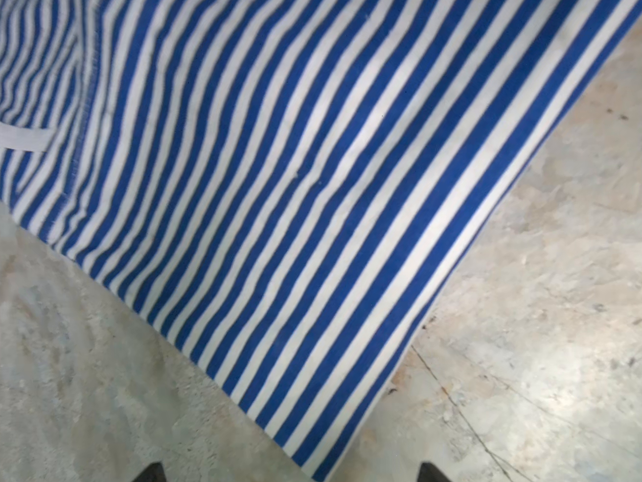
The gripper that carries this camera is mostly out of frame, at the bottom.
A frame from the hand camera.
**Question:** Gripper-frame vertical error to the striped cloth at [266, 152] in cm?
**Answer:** 7.3 up

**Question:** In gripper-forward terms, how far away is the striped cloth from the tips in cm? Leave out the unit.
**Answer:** 8.7

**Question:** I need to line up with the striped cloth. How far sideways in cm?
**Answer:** 0.9 to the left

